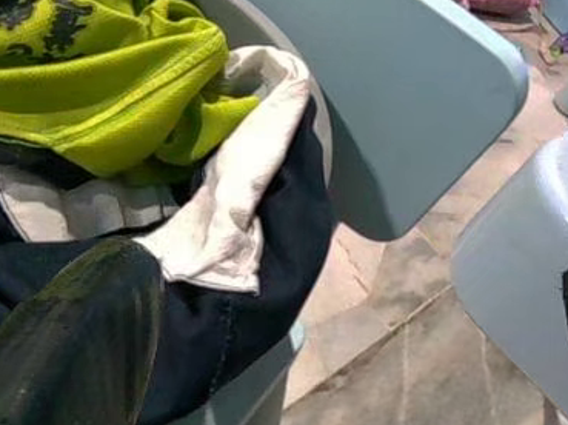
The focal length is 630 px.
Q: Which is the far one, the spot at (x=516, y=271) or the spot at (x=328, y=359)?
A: the spot at (x=328, y=359)
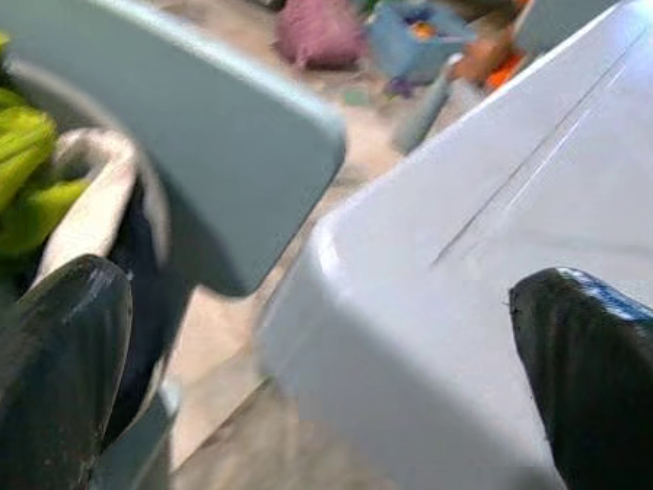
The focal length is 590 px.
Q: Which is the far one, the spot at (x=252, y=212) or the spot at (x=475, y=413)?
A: the spot at (x=252, y=212)
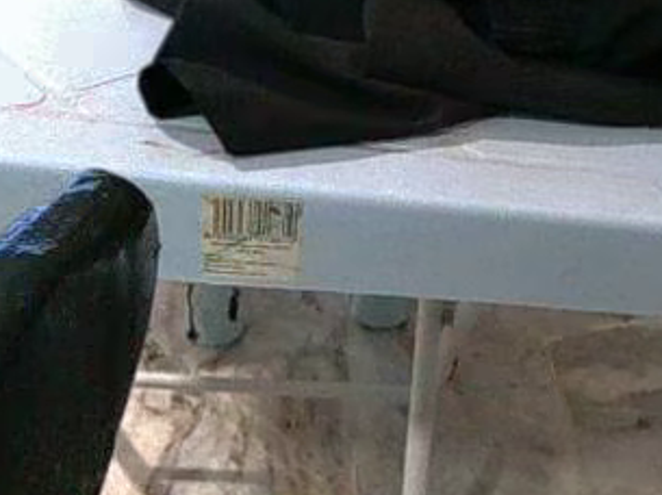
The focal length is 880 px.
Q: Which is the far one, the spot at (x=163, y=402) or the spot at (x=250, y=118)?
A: the spot at (x=163, y=402)
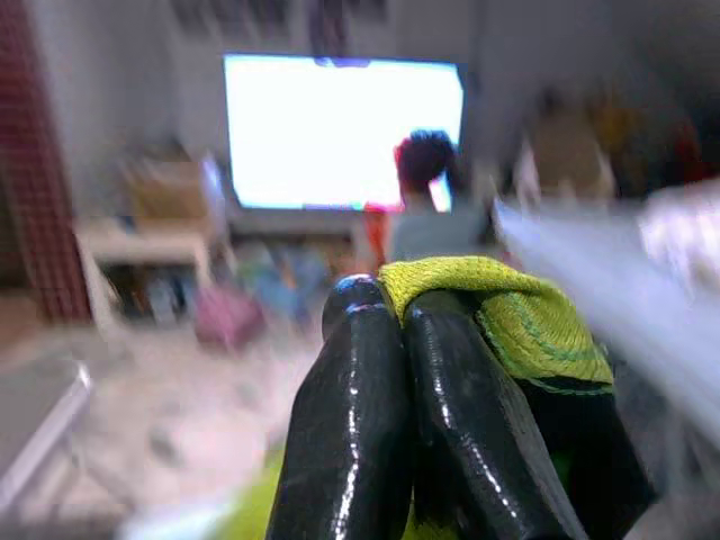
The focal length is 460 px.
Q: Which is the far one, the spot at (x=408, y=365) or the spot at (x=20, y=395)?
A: the spot at (x=20, y=395)
